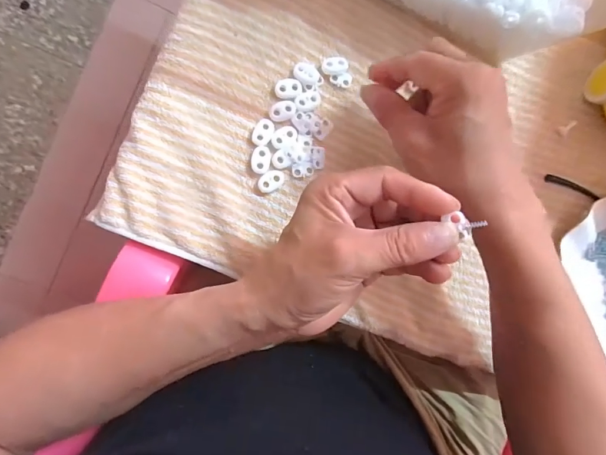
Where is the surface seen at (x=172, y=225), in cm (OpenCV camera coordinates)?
(-10.4, -0.2, 31.4)

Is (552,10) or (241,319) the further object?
(552,10)

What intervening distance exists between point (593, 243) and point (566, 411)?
16.9 centimetres

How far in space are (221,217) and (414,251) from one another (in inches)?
6.47

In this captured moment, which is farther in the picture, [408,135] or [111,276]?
[111,276]

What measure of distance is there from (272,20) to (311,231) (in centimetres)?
20.0

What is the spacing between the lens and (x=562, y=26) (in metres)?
0.290

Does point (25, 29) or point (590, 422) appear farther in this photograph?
point (25, 29)

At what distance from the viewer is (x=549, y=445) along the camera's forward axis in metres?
0.294

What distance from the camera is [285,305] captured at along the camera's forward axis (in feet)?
0.741

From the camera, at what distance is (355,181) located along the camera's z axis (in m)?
0.235

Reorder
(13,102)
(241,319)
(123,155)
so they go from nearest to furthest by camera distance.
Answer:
(241,319), (123,155), (13,102)

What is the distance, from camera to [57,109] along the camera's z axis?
30.12 inches

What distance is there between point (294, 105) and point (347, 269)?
0.173 m

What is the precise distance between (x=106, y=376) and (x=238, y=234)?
136 mm

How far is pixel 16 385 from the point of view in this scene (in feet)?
0.816

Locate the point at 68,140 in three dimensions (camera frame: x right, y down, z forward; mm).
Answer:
(-472, -174, 786)

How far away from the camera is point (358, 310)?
34.7 centimetres

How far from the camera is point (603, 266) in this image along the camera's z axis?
38.4 centimetres

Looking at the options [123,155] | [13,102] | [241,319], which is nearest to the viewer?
[241,319]

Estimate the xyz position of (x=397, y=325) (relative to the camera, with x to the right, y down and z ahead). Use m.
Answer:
(0.083, 0.086, 0.353)

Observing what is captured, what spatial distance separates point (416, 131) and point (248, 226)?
14.9 centimetres

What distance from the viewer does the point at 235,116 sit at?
326 mm
